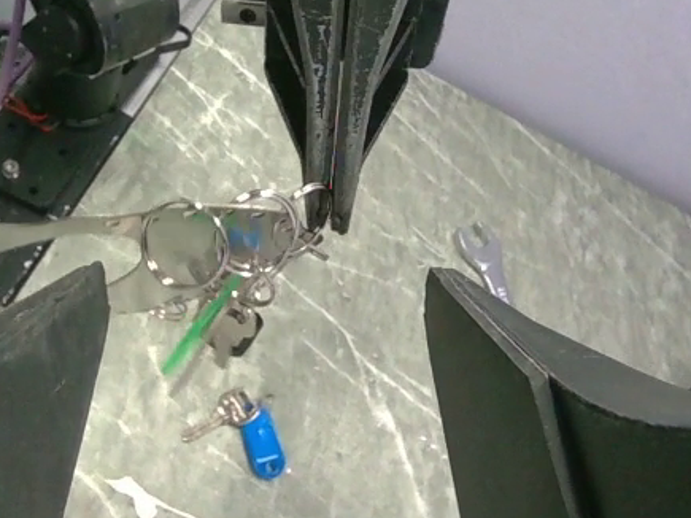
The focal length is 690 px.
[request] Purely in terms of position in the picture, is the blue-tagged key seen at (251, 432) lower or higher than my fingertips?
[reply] Lower
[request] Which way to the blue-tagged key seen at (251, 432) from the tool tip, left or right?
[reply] Left
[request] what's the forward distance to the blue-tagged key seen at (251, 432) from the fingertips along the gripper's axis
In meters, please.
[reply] 0.088 m
